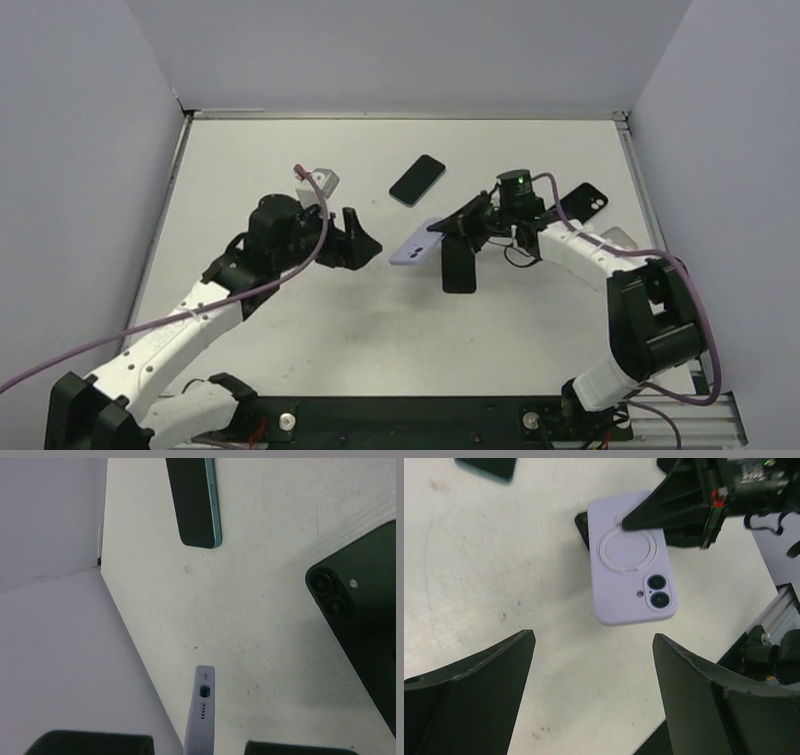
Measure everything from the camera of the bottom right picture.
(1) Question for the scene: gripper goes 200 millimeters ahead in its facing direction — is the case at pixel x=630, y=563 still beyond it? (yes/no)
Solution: no
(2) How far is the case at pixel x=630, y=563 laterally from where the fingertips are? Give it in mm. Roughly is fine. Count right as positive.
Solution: +31
